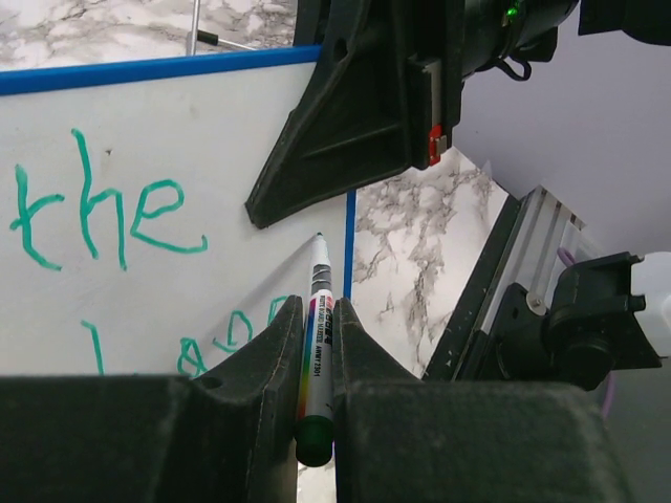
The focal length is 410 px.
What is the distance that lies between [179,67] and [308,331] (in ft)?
0.334

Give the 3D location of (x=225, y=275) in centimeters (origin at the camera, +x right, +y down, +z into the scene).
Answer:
(-5.3, 0.9, 19.4)

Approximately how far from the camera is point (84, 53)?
14.68 inches

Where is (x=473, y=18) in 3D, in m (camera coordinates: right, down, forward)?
(0.058, -0.102, 0.175)

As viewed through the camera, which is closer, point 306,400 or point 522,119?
point 306,400

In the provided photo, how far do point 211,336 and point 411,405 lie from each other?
0.614 feet

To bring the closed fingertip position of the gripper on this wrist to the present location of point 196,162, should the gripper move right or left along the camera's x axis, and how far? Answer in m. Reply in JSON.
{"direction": "left", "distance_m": 0.049}

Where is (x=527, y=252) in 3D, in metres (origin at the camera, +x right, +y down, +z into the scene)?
(0.245, -0.006, 0.529)

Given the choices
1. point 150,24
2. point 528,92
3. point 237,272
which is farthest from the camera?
point 528,92

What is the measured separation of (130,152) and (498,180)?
1.922 ft

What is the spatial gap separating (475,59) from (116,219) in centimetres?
17.1

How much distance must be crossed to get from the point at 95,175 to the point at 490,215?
0.479m

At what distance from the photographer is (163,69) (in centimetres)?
14.0

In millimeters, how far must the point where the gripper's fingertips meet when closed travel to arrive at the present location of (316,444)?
63

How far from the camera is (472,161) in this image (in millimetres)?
630

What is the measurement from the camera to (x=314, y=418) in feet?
0.311

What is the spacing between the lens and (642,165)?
51.2 cm

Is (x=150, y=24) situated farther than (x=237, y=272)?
Yes

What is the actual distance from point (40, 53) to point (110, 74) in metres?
0.311

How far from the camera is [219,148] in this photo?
0.163 metres

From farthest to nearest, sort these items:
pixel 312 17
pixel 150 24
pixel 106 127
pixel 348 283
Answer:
pixel 150 24 → pixel 348 283 → pixel 312 17 → pixel 106 127

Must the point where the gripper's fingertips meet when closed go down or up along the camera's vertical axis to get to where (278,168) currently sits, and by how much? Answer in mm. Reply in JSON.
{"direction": "up", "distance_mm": 56}

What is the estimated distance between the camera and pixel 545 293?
498 mm

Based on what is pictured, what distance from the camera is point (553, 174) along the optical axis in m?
0.582

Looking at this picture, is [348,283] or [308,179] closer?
[308,179]

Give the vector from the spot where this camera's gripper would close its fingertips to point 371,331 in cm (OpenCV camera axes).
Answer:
(3.6, 4.8, 21.7)

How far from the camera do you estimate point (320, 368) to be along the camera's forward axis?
11.0cm
